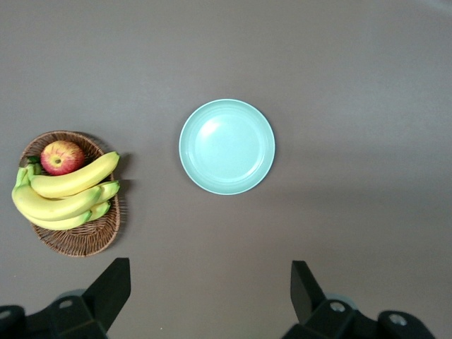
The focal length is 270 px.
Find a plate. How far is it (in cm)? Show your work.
Position in the image: (227, 141)
Endpoints: (179, 146), (275, 146)
Apparent size = 275 - 179 = 96 px
True size: about 19.8 cm
Depth = focal length * true size / apparent size = 270 * 19.8 / 96 = 55.7 cm
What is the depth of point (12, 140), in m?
0.600
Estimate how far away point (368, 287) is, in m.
0.637
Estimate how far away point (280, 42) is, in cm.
55.4
